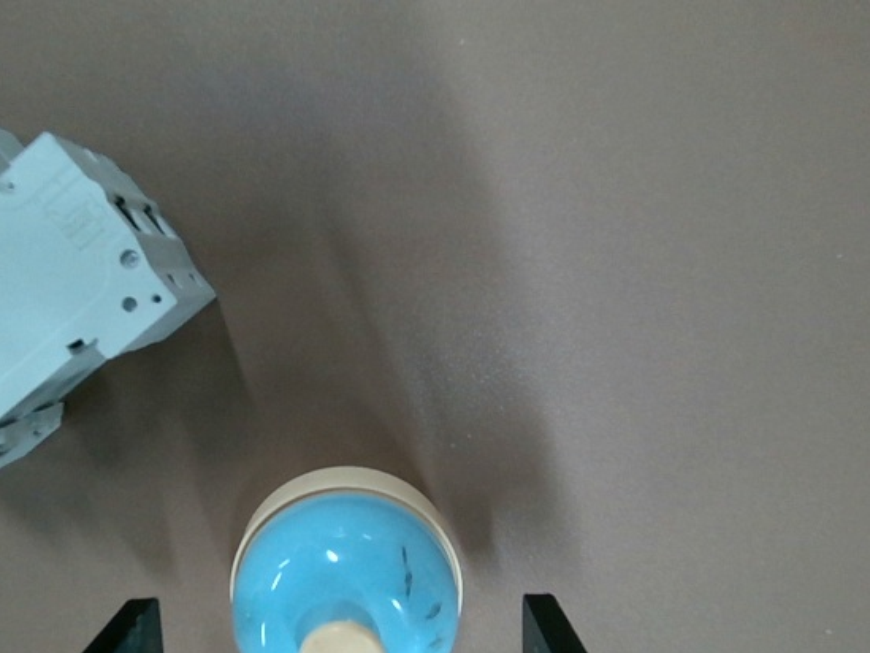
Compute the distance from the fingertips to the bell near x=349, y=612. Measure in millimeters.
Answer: 25 mm
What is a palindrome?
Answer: A palindrome is a word or phrase that reads the same forwards and backwards.
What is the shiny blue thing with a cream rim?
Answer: A call bell
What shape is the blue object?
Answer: The blue object is round and domed.
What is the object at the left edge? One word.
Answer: Breaker
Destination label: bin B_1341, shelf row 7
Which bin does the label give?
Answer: Bin B_1341
